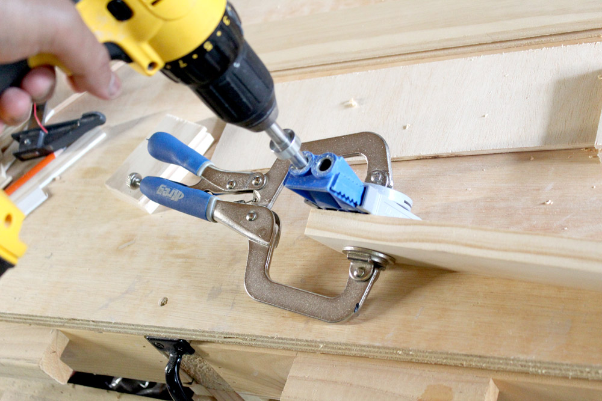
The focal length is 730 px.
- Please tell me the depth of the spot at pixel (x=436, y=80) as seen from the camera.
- Approx. 712 millimeters
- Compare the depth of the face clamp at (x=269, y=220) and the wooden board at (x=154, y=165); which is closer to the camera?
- The face clamp
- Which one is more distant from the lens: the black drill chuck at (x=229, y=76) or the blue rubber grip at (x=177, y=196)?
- The blue rubber grip
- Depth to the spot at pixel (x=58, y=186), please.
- Approx. 843 millimeters
